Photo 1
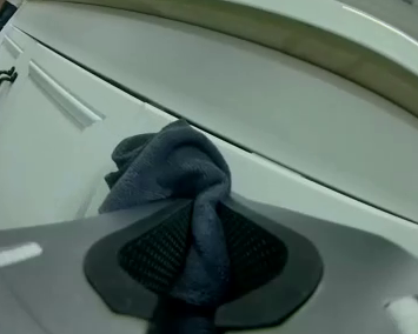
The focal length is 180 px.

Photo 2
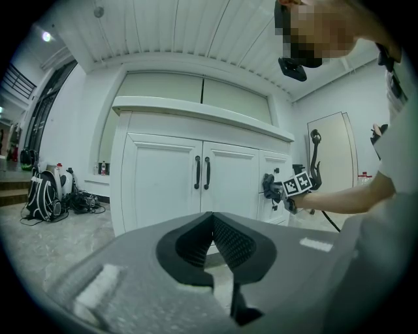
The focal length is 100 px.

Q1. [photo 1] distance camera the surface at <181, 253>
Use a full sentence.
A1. The surface at <181, 253> is at a depth of 4.3 in.

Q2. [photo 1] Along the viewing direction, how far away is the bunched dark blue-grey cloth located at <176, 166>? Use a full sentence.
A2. The estimated depth of the bunched dark blue-grey cloth located at <176, 166> from the camera is 4.1 in.

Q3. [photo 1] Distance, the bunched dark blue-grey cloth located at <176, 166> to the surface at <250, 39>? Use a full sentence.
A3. The surface at <250, 39> lies at a distance from the bunched dark blue-grey cloth located at <176, 166> of about 4.9 in.

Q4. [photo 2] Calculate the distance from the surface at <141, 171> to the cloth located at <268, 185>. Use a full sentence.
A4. The cloth located at <268, 185> lies at a distance from the surface at <141, 171> of about 21.0 in.

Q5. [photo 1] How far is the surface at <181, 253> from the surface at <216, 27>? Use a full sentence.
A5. The surface at <181, 253> and the surface at <216, 27> are 7.2 in apart.

